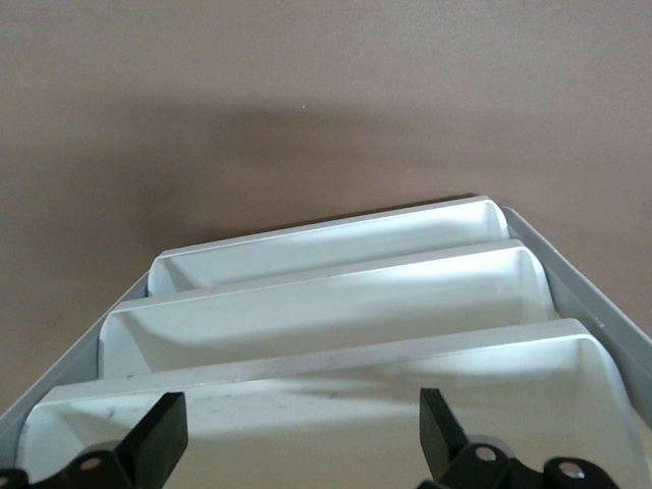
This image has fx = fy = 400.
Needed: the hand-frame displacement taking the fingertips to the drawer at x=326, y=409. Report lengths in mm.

9 mm right / 8 mm down / 6 mm forward

